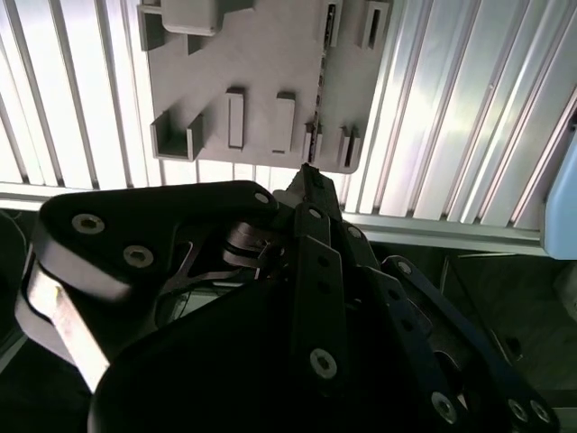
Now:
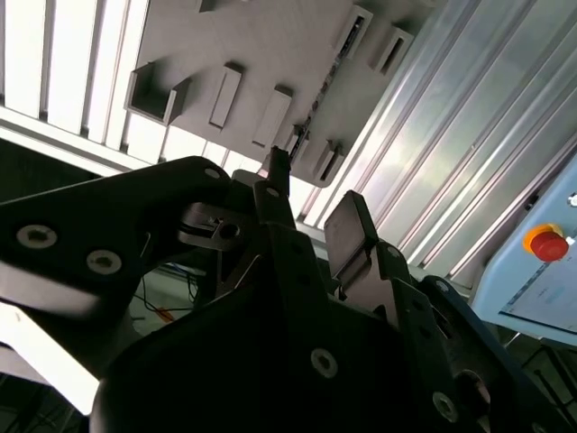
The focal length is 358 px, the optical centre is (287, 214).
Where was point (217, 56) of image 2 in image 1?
[218, 86]
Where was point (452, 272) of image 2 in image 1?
[513, 218]
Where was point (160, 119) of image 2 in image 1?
[186, 157]
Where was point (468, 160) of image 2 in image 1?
[491, 96]
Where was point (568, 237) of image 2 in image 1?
out of view
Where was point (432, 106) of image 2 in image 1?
[433, 61]
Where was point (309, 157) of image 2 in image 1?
[328, 149]
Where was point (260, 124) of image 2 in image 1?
[274, 134]
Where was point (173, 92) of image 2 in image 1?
[189, 130]
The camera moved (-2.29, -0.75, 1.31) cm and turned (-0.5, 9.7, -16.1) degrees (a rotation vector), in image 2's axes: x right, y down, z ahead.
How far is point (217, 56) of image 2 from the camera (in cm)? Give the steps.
In image 1: (218, 86)
Lens distortion: small
Without the rotation = (218, 86) rotated by (0.5, -9.7, 16.1) degrees = (194, 54)
Shift in x = 194 - 217 = -23 px
Pixels from centre = 194 - 287 = -93 px
Depth = (focal length * move right - pixels from centre * move ahead) / shift = (358 * (-2.29) - (-93) * 1.31) / (-23) = (-819.82 - (-121.83)) / (-23) = -697.99 / (-23) = 30.3 cm
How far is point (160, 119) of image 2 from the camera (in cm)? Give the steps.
In image 1: (186, 157)
Lens distortion: small
Without the rotation = (186, 157) rotated by (0.5, -9.7, 16.1) degrees = (139, 114)
Shift in x = 139 - 160 = -21 px
Pixels from centre = 139 - 287 = -148 px
Depth = (focal length * move right - pixels from centre * move ahead) / shift = (358 * (-2.29) - (-148) * 1.31) / (-21) = (-819.82 - (-193.88)) / (-21) = -625.94 / (-21) = 29.8 cm
